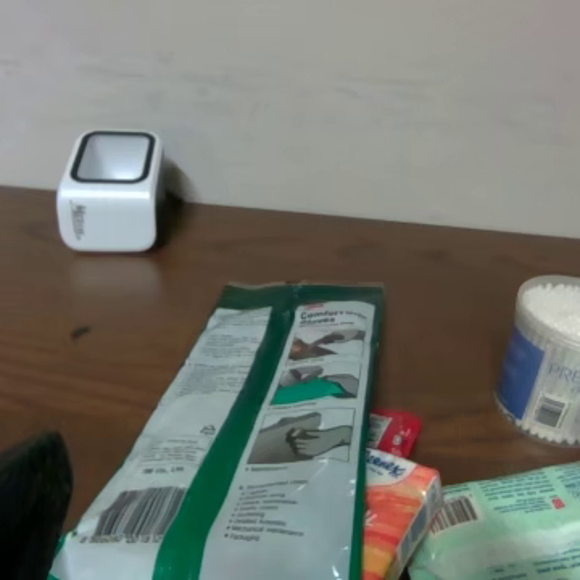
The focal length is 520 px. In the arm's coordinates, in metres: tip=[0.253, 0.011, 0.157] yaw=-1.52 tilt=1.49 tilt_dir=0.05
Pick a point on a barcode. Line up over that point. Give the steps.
Barcode: pixel (136, 517)
Going straight down, the gripper lands: below the image
Error right in the image ≈ -0.079 m
Error up in the image ≈ 0.082 m
Image right, in the arm's axes = (cos(yaw), sin(yaw)) = (cos(-1.52), sin(-1.52)) = (0.051, -0.999)
Image up, in the arm's axes = (-sin(yaw), cos(yaw)) = (0.999, 0.051)
Move = error right × image right + error up × image up = -0.079 × (0.051, -0.999) + 0.082 × (0.999, 0.051) = (0.078, 0.083) m
New position = tip + move = (0.253, 0.011) + (0.078, 0.083) = (0.331, 0.094) m
Length of the move = √(0.078² + 0.083²) = 0.114 m
Already lined up (within 0.02 m)? 0.114 ≥ 0.02, so no
